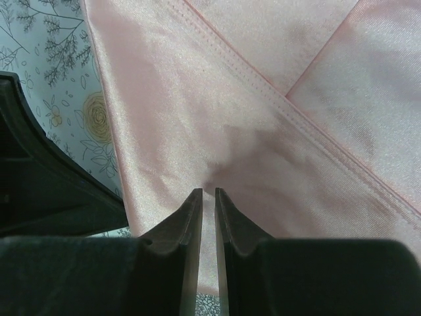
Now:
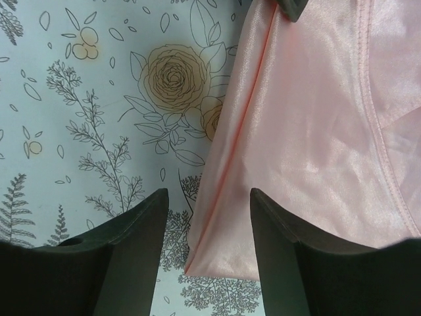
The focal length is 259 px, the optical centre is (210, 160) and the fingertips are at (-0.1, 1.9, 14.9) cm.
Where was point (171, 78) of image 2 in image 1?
[98, 118]
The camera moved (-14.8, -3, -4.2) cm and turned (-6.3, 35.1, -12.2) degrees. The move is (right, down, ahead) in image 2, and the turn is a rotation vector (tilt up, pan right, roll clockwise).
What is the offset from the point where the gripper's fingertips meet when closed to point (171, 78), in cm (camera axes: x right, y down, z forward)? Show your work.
Match in image 1: (98, 118)
Lens distortion: small
With the camera's turn undone = (98, 118) rotated by (6.3, -35.1, 12.2) degrees = (-193, -24)
Parallax in x = -193 − 171 = -364 px
Pixels from centre = -193 − 210 = -403 px
Depth = (focal length × move right − pixels from centre × move ahead) / parallax = (259 × (-14.8) − (-403) × (-4.2)) / (-364) = (-3833.2 − 1692.6) / (-364) = -5525.8 / (-364) = 15.2 cm
Right of the camera = (x − centre x) × depth / focal length = (171 − 210) × 15.2 / 259 = -2.3 cm
Down from the camera = (y − centre y) × depth / focal length = (78 − 160) × 15.2 / 259 = -4.8 cm
Offset = (right, down, depth) − fingertips = (-2.3, -4.8, 15.2) − (-0.1, 1.9, 14.9) = (-2.2, -6.7, 0.3) cm
Would closing now pinch that exact spot? no
